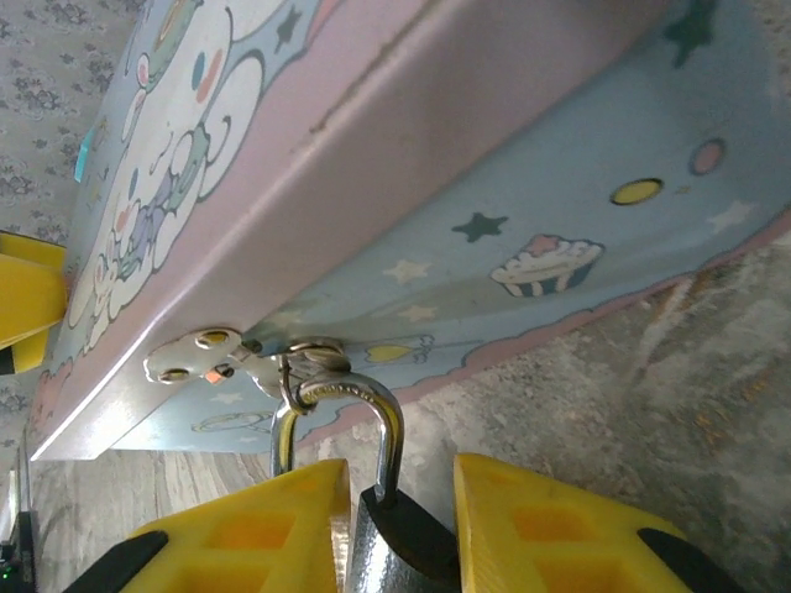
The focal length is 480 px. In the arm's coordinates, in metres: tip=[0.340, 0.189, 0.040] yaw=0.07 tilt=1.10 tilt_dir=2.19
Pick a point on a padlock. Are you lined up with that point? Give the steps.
Padlock: at (409, 531)
Going straight down, the gripper lands at: (402, 479)
Gap right in the image ≈ -0.001 m
Gap up in the image ≈ -0.010 m
Image right, in the arm's axes = (cos(yaw), sin(yaw)) = (cos(0.07), sin(0.07)) = (0.998, 0.070)
Image up, in the arm's axes = (-sin(yaw), cos(yaw)) = (-0.070, 0.998)
Move = gap right × image right + gap up × image up = -0.001 × (0.998, 0.070) + (-0.010) × (-0.070, 0.998) = (0.000, -0.010) m
Target = tip + move = (0.340, 0.189) + (0.000, -0.010) = (0.340, 0.179) m
Length of the move = √(0.000² + (-0.010)²) = 0.010 m
Lined up (within 0.02 m)? 0.010 < 0.02, so yes
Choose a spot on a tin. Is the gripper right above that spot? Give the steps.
Tin: at (494, 148)
Going straight down, the gripper lands at: (402, 479)
Gap right in the image ≈ 0.050 m
Gap up in the image ≈ 0.029 m
Image right, in the arm's axes = (cos(yaw), sin(yaw)) = (cos(0.07), sin(0.07)) = (0.998, 0.070)
Image up, in the arm's axes = (-sin(yaw), cos(yaw)) = (-0.070, 0.998)
Move = gap right × image right + gap up × image up = 0.050 × (0.998, 0.070) + 0.029 × (-0.070, 0.998) = (0.048, 0.032) m
Target = tip + move = (0.340, 0.189) + (0.048, 0.032) = (0.388, 0.221) m
Length of the move = √(0.048² + 0.032²) = 0.058 m
Lined up (within 0.02 m)? 0.058 ≥ 0.02, so no
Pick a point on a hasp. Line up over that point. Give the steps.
Hasp: at (204, 355)
Going straight down, the gripper lands at: (402, 479)
Gap right in the image ≈ -0.006 m
Gap up in the image ≈ 0.018 m
Image right, in the arm's axes = (cos(yaw), sin(yaw)) = (cos(0.07), sin(0.07)) = (0.998, 0.070)
Image up, in the arm's axes = (-sin(yaw), cos(yaw)) = (-0.070, 0.998)
Move = gap right × image right + gap up × image up = -0.006 × (0.998, 0.070) + 0.018 × (-0.070, 0.998) = (-0.007, 0.018) m
Target = tip + move = (0.340, 0.189) + (-0.007, 0.018) = (0.333, 0.207) m
Length of the move = √((-0.007)² + 0.018²) = 0.019 m
Already lined up (within 0.02 m)? 0.019 < 0.02, so yes
